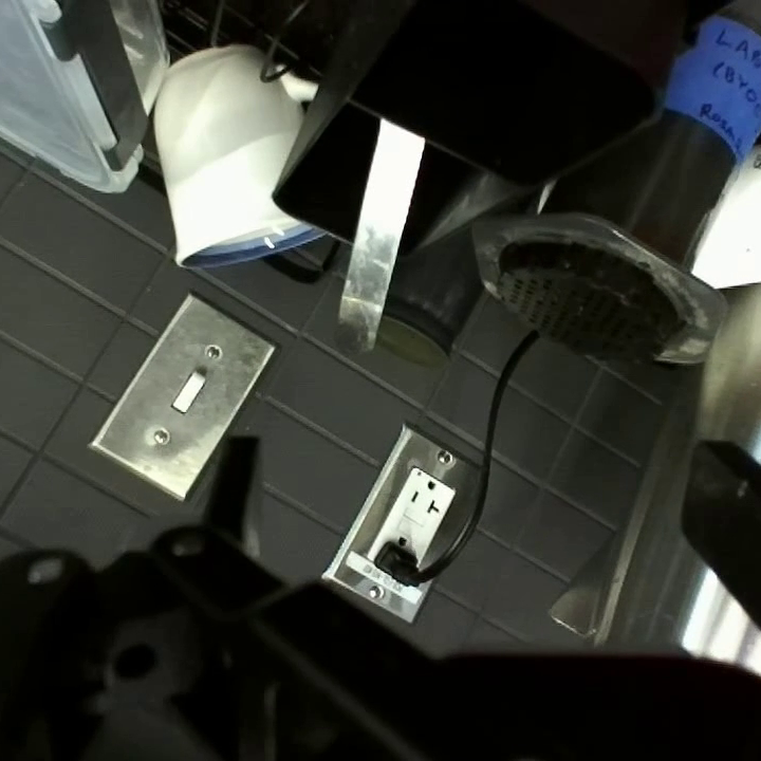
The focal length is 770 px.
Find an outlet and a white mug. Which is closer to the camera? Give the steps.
Outlet: at (420, 506), depth ≈ 50.5 cm
White mug: at (226, 148), depth ≈ 37.1 cm
Compare the depths: 37.1 < 50.5
Answer: white mug
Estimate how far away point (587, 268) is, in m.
0.276
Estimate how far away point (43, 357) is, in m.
0.463
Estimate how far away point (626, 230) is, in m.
0.276
